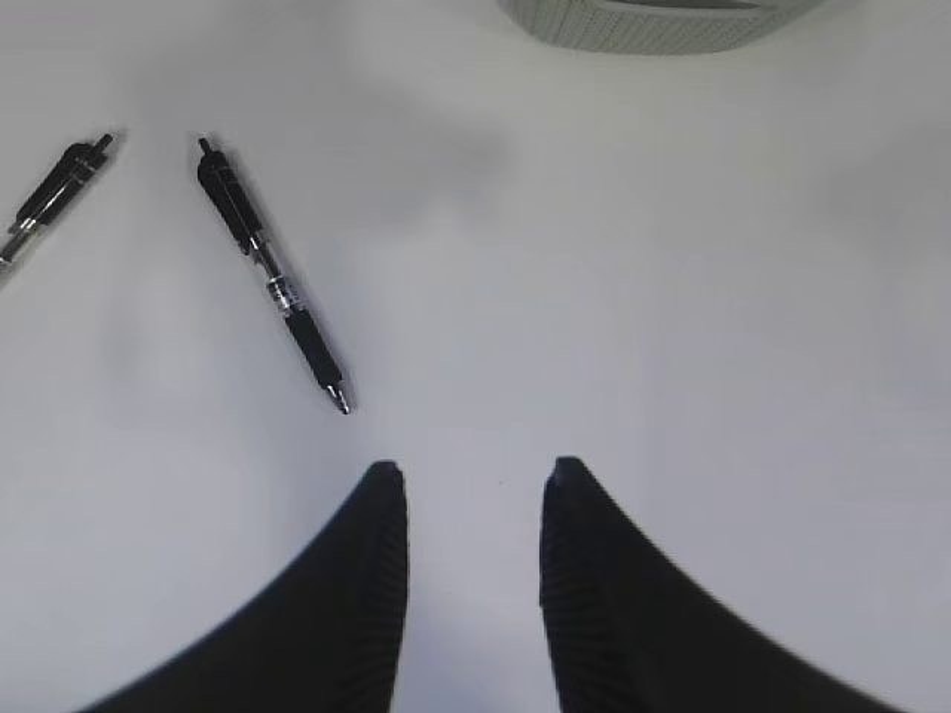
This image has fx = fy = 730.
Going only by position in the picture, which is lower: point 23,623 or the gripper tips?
point 23,623

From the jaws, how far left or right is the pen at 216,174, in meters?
0.114 meters left

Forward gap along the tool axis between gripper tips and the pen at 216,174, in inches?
around 9.7 inches

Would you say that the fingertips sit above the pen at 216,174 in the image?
no

